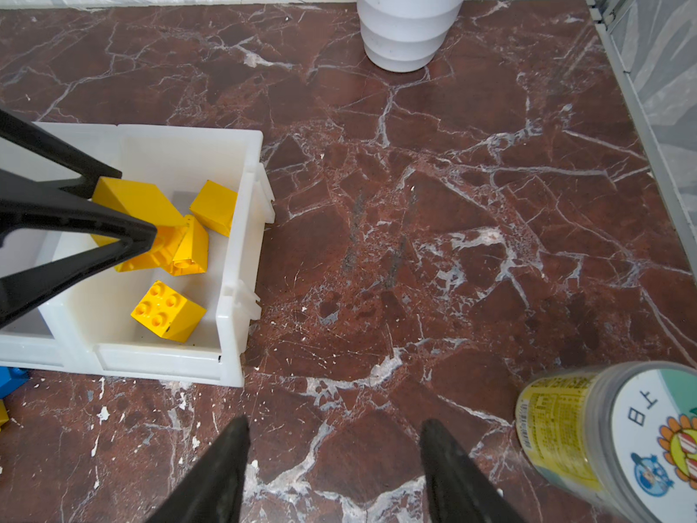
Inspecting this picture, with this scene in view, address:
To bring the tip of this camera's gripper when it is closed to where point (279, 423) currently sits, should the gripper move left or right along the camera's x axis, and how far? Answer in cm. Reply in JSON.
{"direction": "left", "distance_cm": 5.0}

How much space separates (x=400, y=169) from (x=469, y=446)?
245mm

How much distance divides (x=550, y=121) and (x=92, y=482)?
1.771ft

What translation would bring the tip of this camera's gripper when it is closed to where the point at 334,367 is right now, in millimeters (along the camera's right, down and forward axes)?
(-5, 34, 157)

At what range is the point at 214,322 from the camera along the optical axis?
25.7cm

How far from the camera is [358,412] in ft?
0.789

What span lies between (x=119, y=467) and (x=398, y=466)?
0.219 meters

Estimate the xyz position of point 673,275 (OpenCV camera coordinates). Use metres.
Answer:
(0.295, 0.012, 0.289)

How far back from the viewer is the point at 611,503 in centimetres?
16.9

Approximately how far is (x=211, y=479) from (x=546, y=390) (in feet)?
0.782

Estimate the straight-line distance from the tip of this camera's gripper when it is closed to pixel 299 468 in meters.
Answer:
0.168

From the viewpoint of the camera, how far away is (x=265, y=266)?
0.279 m

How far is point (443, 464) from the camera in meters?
0.076

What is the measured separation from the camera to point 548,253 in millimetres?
292

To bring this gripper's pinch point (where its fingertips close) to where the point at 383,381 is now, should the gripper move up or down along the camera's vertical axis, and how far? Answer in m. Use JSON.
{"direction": "down", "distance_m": 0.043}

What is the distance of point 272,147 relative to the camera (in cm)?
32.4

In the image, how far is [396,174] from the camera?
31.7cm

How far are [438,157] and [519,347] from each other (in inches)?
7.53

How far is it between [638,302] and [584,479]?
0.177 metres

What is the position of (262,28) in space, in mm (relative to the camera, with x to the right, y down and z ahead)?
(-115, -290, 387)

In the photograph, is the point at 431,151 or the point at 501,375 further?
the point at 431,151

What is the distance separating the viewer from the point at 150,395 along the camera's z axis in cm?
23.8

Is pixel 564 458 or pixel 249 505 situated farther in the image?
pixel 249 505

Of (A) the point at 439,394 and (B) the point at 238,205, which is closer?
(B) the point at 238,205

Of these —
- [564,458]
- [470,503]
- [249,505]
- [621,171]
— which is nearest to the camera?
[470,503]

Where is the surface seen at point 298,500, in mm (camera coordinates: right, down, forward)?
(-38, 168, 219)

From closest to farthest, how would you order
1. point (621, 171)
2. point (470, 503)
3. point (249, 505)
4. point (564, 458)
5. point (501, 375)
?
point (470, 503)
point (564, 458)
point (249, 505)
point (501, 375)
point (621, 171)
